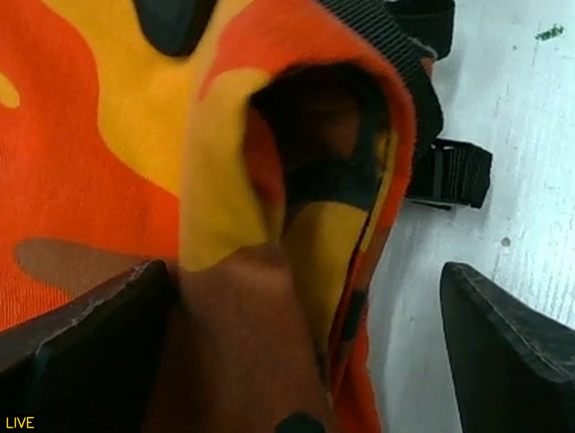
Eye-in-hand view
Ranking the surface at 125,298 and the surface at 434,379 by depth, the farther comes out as the surface at 434,379.
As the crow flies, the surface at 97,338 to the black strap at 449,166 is 3.8 inches.
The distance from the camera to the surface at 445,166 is 6.2 inches.
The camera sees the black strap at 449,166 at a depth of 6.1 inches.
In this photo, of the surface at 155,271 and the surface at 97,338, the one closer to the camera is the surface at 97,338.
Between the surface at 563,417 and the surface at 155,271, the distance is 3.8 inches.
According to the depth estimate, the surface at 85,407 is 4.1 inches from the camera.
